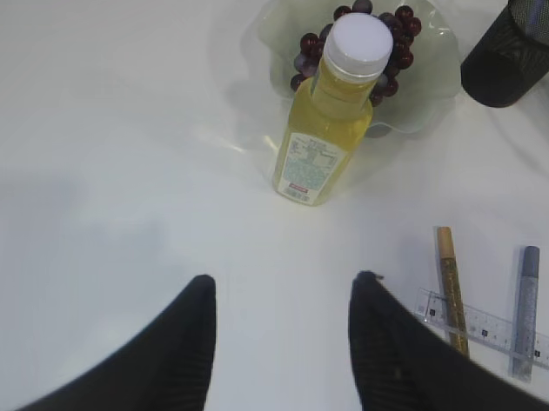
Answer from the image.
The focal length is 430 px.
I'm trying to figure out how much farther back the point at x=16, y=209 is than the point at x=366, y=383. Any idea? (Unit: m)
0.295
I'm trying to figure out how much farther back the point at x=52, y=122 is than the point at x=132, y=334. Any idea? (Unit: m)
0.065
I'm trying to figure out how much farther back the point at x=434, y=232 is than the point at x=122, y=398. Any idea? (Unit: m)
0.374
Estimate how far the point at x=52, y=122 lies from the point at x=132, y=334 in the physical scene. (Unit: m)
0.231
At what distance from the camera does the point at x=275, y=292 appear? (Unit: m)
0.398
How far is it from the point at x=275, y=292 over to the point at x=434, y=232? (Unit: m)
0.176
